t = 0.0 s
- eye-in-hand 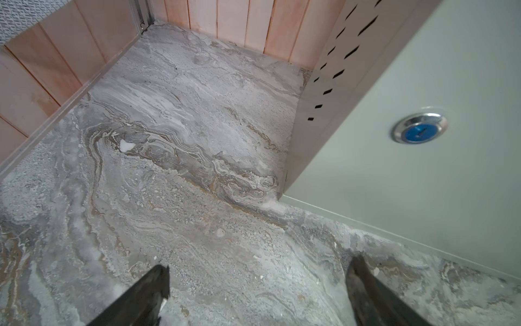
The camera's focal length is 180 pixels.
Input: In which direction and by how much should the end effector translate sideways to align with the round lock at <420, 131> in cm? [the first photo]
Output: Right: 10.8cm
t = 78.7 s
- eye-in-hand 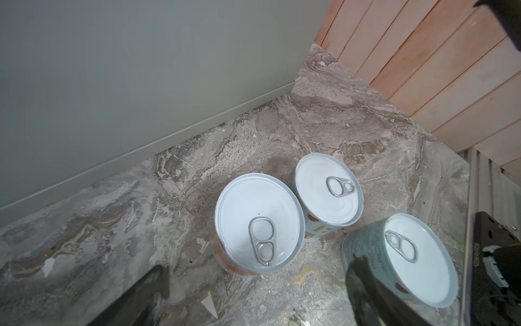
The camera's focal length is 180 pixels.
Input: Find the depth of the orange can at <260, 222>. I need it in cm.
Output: 14.7cm
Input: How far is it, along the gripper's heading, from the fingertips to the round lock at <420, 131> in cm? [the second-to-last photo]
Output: 5.2cm
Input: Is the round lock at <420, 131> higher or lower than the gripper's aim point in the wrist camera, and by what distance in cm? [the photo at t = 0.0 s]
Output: Up: 5.5cm
